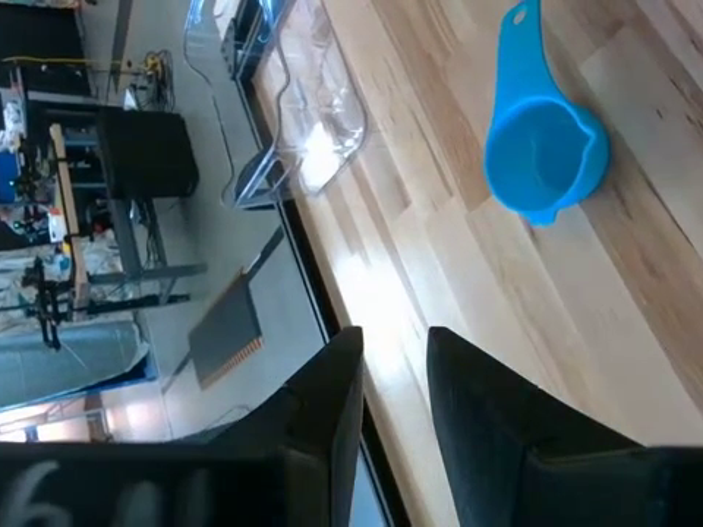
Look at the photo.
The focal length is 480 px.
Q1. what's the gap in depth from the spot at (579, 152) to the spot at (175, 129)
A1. With the spot at (579, 152) set to zero depth, the spot at (175, 129) sits at 134.8 inches.

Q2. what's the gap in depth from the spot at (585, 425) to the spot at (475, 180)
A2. With the spot at (585, 425) set to zero depth, the spot at (475, 180) sits at 12.5 inches.

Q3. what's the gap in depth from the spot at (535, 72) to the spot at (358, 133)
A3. With the spot at (535, 72) set to zero depth, the spot at (358, 133) sits at 8.4 inches.

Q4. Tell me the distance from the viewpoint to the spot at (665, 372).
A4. The distance between the lens and the spot at (665, 372) is 11.0 inches.

